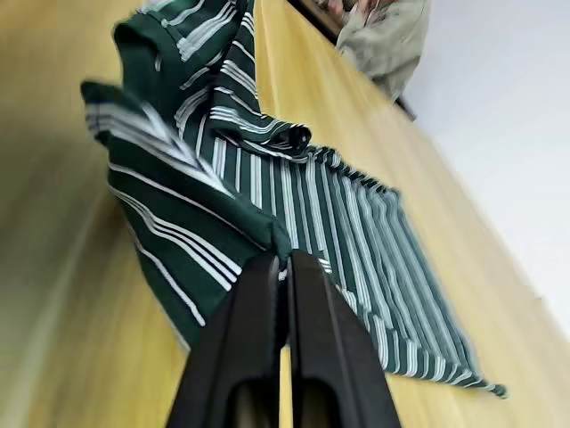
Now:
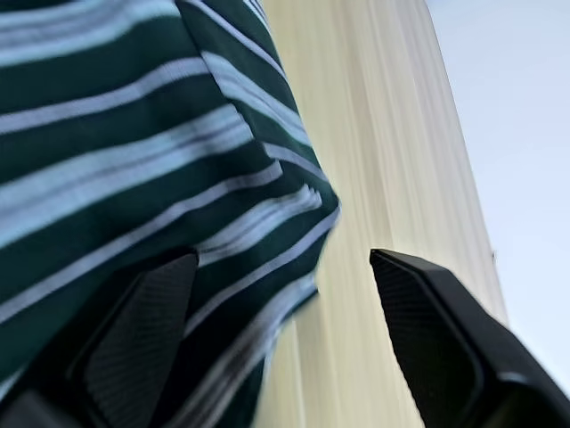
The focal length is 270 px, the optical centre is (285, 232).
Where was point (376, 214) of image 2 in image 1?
[425, 237]
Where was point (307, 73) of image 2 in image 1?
[377, 177]
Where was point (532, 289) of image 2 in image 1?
out of view
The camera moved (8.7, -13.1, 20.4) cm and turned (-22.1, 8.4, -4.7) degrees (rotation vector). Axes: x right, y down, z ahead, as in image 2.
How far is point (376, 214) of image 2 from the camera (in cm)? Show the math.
In image 1: (425, 237)
Lens distortion: small
With the camera's turn undone = (425, 237) rotated by (22.1, -8.4, 4.7) degrees = (388, 142)
Parallax in y = 142 - 214 = -72 px
Pixels from centre = 142 - 232 = -90 px
Depth = (focal length × move down - pixels from centre × move ahead) / parallax = (270 × (-13.1) - (-90) × 20.4) / (-72) = (-3537 - (-1836)) / (-72) = -1701 / (-72) = 23.6 cm
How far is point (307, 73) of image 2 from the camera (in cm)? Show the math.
In image 1: (377, 177)
Lens distortion: small
With the camera's turn undone = (377, 177) rotated by (22.1, -8.4, 4.7) degrees = (355, 66)
Parallax in x = 355 - 307 = 48 px
Pixels from centre = 355 - 285 = 70 px
Depth = (focal length × move right - pixels from centre × move ahead) / parallax = (270 × 8.7 - 70 × 20.4) / 48 = (2349 - 1428) / 48 = 921 / 48 = 19.2 cm
